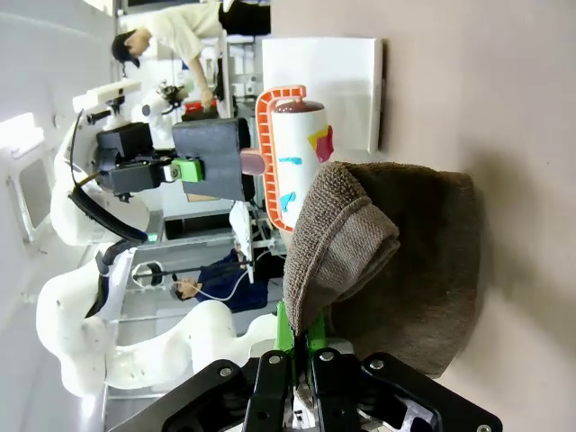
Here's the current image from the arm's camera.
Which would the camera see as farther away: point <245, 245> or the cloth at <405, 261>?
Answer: Point <245, 245>
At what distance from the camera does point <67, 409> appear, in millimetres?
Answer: 1932 mm
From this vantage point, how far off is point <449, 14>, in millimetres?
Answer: 170 mm
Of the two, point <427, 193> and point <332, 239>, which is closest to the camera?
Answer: Point <332, 239>
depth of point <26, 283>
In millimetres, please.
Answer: 1881 mm
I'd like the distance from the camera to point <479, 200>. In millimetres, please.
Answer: 184 mm
